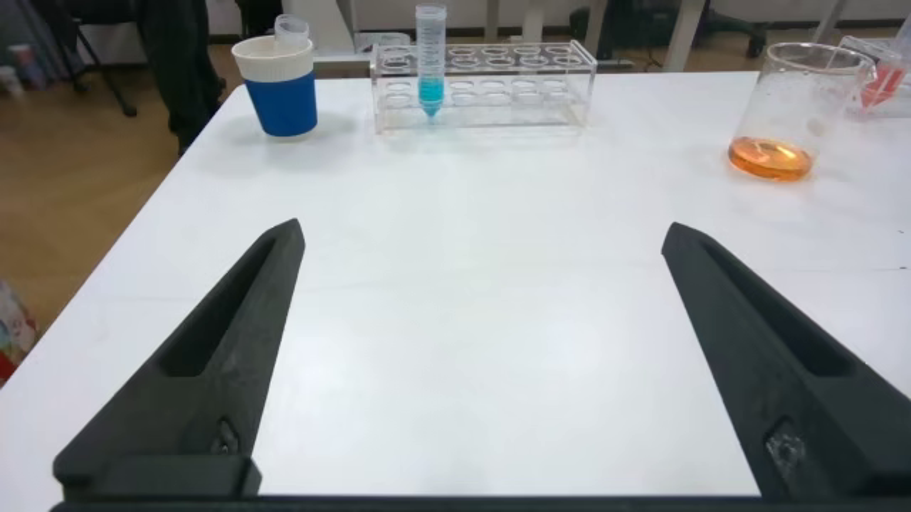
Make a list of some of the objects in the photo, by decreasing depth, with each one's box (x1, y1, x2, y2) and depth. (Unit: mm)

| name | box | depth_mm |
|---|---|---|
| clear plastic tube rack | [370, 41, 596, 134] | 586 |
| clear plastic tube | [273, 14, 309, 53] | 461 |
| blue paper cup | [232, 36, 317, 137] | 444 |
| plastic centrifuge tube | [416, 4, 447, 118] | 438 |
| glass beaker | [729, 43, 874, 181] | 381 |

